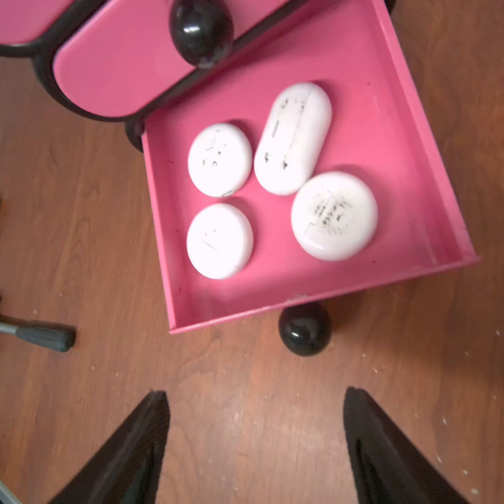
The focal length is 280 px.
* **the white pebble-shaped plastic earphone case at pixel [298, 123] lateral offset from the gripper axis:** Right: 2 centimeters
* **forward end effector travel left to the black knob at pixel [200, 22]:** 9 centimeters
* **the black knob at pixel [200, 22] left/right from fingers:** Left: 3 centimeters
